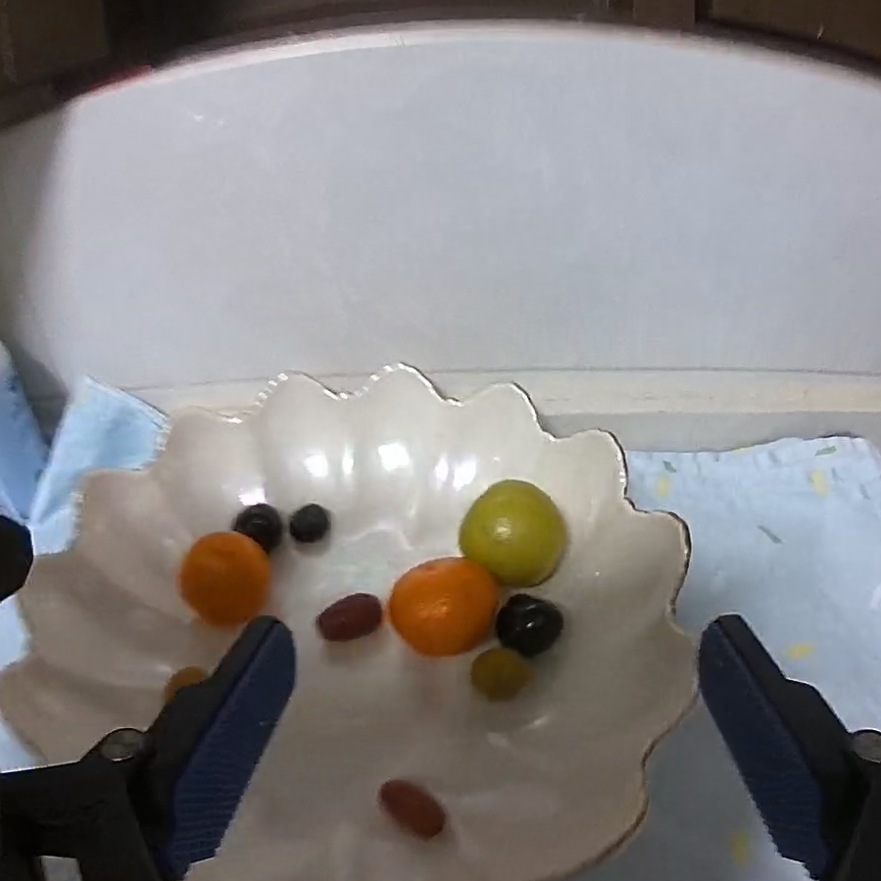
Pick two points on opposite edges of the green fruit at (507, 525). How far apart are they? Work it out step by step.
Actual span: about 4.5 cm
Edges: (475, 502), (558, 563)
Apparent span = sqrt((558 - 475)^2 + (563 - 502)^2) = 103 px
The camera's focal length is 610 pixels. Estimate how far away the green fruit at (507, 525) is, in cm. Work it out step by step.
Depth = focal length * actual span / apparent span = 610 * 4.5 / 103 = 26.7 cm
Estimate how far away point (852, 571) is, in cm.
28.0
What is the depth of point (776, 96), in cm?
24.3
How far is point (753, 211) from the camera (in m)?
0.284
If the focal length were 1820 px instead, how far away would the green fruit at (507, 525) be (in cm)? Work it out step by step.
Depth = focal length * actual span / apparent span = 1820 * 4.5 / 103 = 79.5 cm
